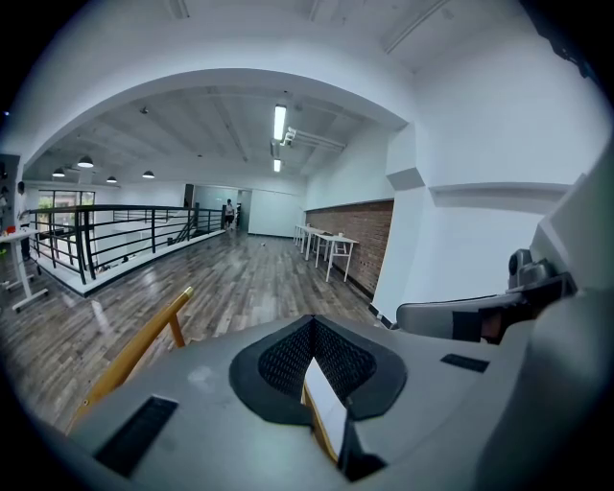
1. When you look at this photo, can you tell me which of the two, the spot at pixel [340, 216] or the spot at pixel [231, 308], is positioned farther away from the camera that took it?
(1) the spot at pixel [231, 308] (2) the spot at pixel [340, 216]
2
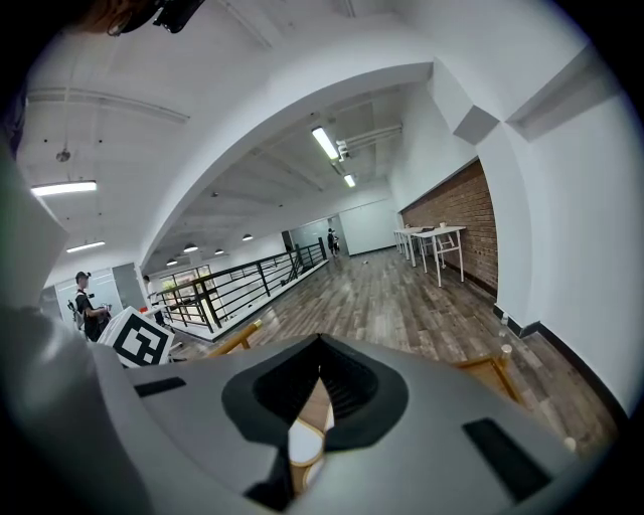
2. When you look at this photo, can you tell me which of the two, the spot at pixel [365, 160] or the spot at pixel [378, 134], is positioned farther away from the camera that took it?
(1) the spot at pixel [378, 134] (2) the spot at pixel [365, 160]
2
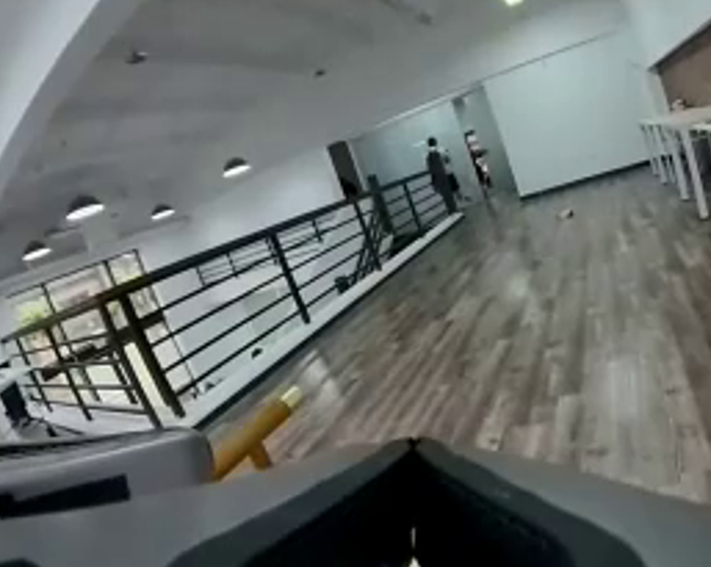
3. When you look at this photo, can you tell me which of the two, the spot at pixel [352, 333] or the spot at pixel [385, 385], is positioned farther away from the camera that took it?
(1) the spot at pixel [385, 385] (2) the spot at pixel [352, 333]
2
